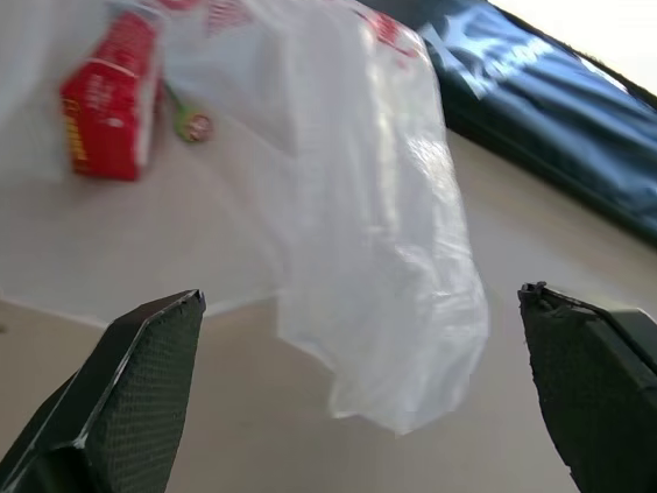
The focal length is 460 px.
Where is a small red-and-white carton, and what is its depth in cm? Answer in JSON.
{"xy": [108, 97], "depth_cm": 24.4}
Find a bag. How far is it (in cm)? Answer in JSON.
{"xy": [536, 103], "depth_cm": 41.1}
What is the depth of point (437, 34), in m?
0.451
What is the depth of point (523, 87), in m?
0.422
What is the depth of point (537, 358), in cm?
9.4
